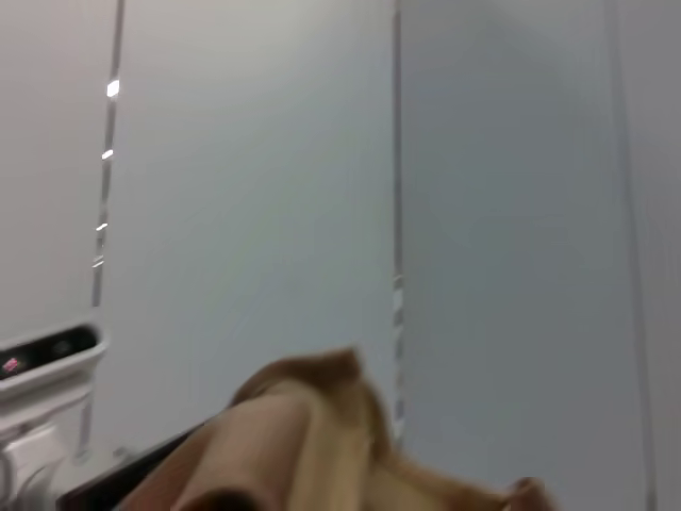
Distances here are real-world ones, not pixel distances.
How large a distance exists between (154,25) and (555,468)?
688 mm

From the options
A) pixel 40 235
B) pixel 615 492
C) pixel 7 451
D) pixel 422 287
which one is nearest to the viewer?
pixel 7 451

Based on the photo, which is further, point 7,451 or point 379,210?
point 379,210

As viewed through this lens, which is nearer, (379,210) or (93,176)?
(93,176)

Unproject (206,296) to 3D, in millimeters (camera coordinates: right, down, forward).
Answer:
(-174, 49, 796)

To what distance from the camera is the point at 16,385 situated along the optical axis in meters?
0.312

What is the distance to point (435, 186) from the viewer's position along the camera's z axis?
860 mm

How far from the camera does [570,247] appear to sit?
25.22 inches

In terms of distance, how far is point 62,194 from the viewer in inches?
29.15

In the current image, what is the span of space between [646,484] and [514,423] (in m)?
0.170

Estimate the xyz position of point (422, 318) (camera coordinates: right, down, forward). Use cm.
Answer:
(10.1, 8.3, 86.6)

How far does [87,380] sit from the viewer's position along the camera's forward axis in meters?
0.349

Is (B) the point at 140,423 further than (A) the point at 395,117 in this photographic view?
No

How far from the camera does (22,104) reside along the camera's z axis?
0.734 metres

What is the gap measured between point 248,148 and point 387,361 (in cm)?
34.4

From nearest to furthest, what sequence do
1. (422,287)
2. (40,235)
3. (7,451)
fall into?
(7,451) → (40,235) → (422,287)

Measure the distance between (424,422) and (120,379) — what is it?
38.4cm

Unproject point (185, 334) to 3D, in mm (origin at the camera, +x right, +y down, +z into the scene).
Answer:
(-196, 94, 779)

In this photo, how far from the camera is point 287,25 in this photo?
0.887 m

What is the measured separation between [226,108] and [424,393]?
0.454 m

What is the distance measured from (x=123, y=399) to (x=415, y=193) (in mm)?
460

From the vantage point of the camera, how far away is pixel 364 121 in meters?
0.921

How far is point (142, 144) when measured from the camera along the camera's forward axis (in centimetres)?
78.5
